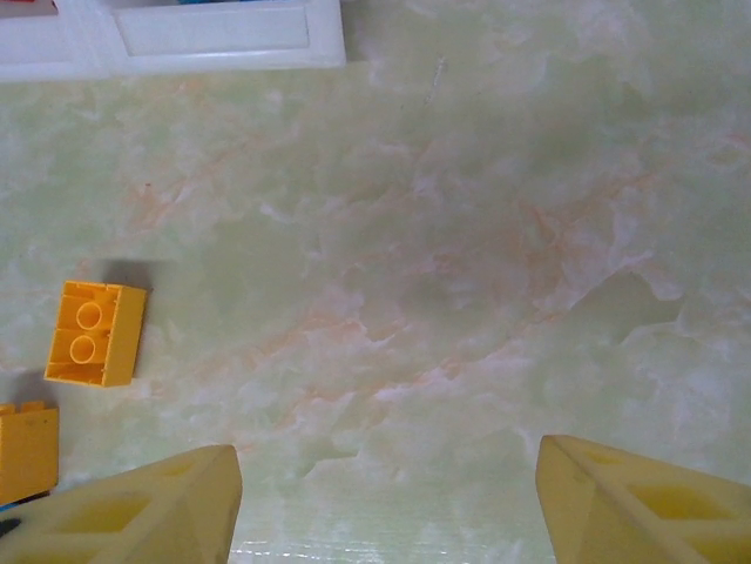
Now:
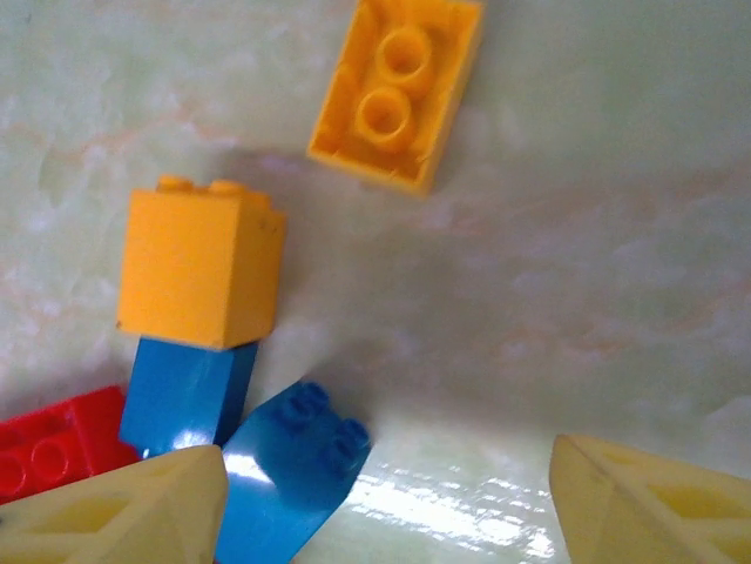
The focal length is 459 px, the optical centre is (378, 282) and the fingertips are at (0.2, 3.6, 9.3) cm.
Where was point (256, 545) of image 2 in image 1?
out of view
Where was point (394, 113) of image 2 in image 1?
[90, 345]
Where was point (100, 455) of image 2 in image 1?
out of view
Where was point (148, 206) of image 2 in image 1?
out of view
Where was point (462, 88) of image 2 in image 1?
[136, 319]
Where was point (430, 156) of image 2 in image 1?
[106, 368]
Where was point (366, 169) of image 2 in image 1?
[77, 381]
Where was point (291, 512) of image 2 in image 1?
out of view
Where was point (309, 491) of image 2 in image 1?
out of view
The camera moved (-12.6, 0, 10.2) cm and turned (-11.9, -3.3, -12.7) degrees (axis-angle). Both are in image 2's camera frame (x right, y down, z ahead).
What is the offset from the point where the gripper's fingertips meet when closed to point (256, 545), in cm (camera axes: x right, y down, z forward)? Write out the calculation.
In image 1: out of view, so can't triangulate
Estimated depth ≈ 12.3 cm
Right of the camera = (x - centre x) * depth / focal length = (256 - 378) * 12.3 / 459 = -3.3 cm
Down from the camera = (y - centre y) * depth / focal length = (545 - 282) * 12.3 / 459 = 7.0 cm
From the fingertips = (right, down, depth) - fingertips = (-3.3, 7.0, 12.3) - (0.2, 3.6, 9.3) = (-3.5, 3.4, 3.0) cm
Between the fingers? no
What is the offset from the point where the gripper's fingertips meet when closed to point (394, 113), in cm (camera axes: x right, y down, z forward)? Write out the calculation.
In image 1: (90, 345)
Lens distortion: small
With the camera's turn undone = (90, 345) rotated by (11.9, 3.3, 12.7) degrees = (127, 189)
Shift in x = 127 - 394 = -267 px
Pixels from centre = 127 - 378 = -251 px
Depth = (focal length * move right - pixels from centre * move ahead) / shift = (459 * (-12.6) - (-251) * 10.2) / (-267) = (-5783.4 - (-2560.2)) / (-267) = -3223.2 / (-267) = 12.1 cm
Right of the camera = (x - centre x) * depth / focal length = (394 - 378) * 12.1 / 459 = 0.4 cm
Down from the camera = (y - centre y) * depth / focal length = (113 - 282) * 12.1 / 459 = -4.5 cm
From the fingertips = (right, down, depth) - fingertips = (0.4, -4.5, 12.1) - (0.2, 3.6, 9.3) = (0.2, -8.1, 2.8) cm
Between the fingers? no
